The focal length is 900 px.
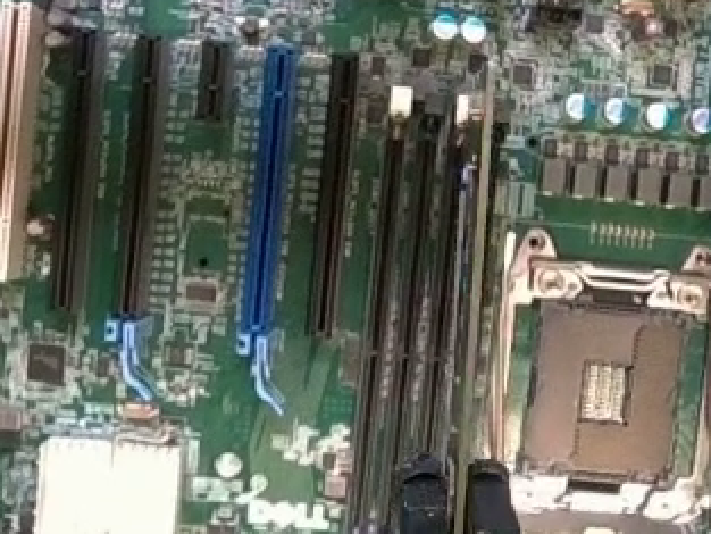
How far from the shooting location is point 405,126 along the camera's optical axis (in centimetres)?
28.3

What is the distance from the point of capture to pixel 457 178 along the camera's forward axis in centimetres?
28.7

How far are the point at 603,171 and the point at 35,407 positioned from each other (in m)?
0.20

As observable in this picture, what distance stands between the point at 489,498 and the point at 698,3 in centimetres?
21.0

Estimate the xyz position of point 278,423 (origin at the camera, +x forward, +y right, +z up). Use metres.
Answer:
(0.295, -0.025, -0.051)

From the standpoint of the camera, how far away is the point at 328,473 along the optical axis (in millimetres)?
296

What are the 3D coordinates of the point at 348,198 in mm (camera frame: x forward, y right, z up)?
(289, -2, 22)

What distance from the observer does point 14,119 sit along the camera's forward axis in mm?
272

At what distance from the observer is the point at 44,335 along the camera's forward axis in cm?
29.2

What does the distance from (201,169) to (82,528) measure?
12.0 cm

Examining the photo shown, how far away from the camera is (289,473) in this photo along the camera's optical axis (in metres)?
0.30

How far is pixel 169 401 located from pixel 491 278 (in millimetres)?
112

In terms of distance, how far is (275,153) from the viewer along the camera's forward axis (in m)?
0.28

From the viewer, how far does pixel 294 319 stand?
0.29 meters

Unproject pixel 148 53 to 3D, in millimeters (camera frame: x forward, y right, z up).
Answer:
(276, -64, 66)

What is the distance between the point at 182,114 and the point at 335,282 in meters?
0.07

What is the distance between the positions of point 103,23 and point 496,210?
140mm

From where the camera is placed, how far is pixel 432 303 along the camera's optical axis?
29.0 centimetres
